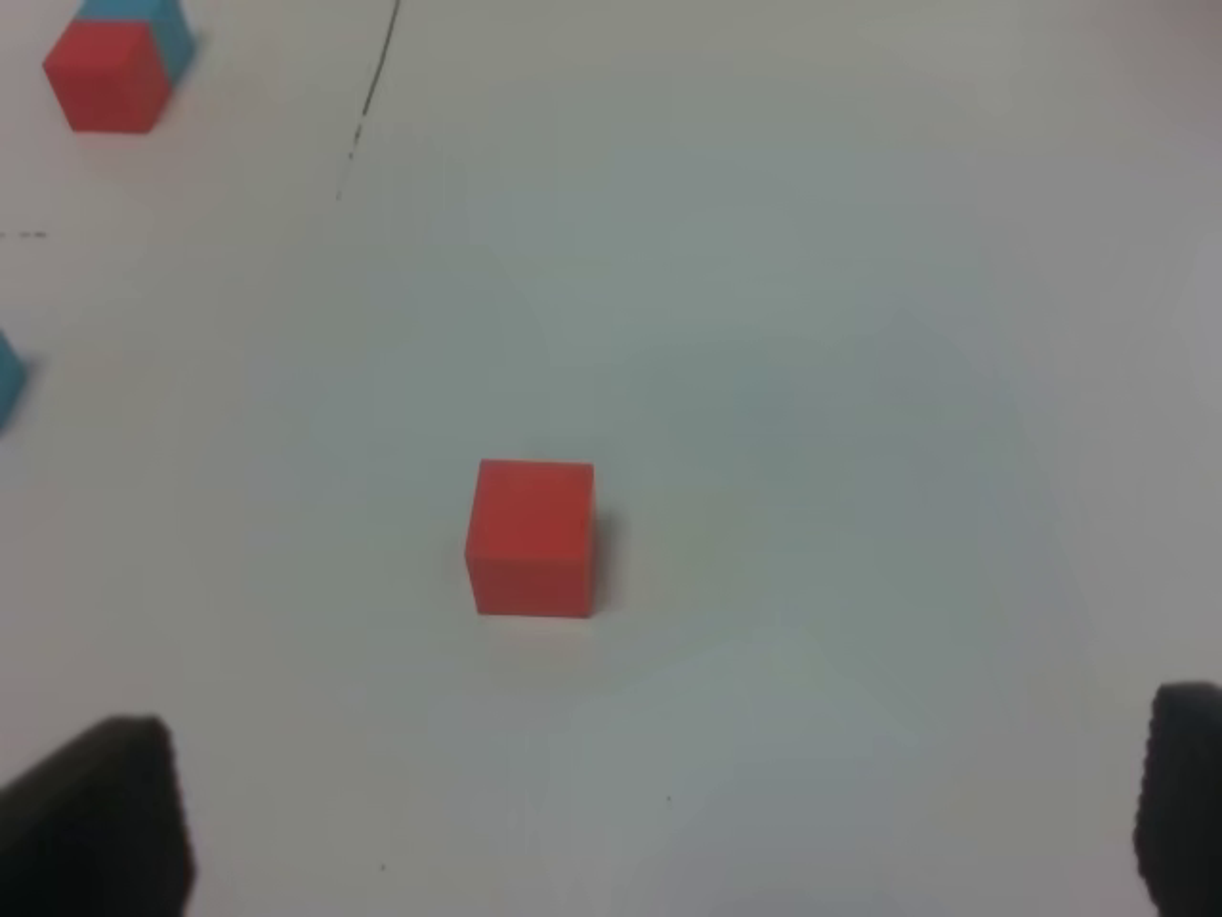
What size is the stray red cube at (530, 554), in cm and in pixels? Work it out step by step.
Physical size ≈ 5.4 cm
Edge pixels: (530, 461), (530, 616)
Size in the image = 616 - 461 = 155 px
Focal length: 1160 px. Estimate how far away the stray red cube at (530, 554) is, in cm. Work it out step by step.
Depth = focal length * physical size / size in the image = 1160 * 5.4 / 155 = 40.4 cm
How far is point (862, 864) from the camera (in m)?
0.36
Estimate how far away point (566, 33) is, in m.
0.65
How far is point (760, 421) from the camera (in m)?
0.47
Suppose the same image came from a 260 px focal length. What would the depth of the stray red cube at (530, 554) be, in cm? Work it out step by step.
Depth = focal length * physical size / size in the image = 260 * 5.4 / 155 = 9.1 cm
